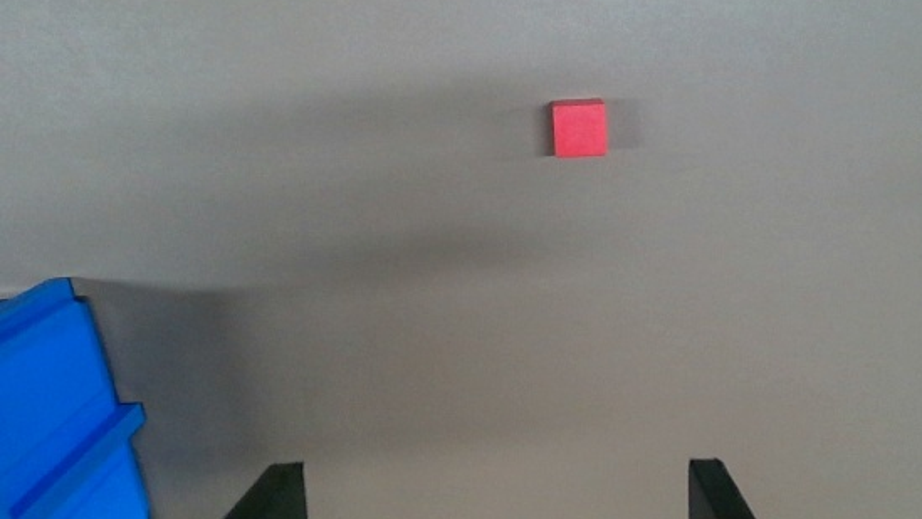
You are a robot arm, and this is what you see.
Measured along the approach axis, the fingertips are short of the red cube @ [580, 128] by 29 centimeters.
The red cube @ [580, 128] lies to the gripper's right.
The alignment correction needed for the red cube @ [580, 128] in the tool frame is 4 centimeters to the right and 10 centimeters up.
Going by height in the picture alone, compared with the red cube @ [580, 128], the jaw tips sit lower.
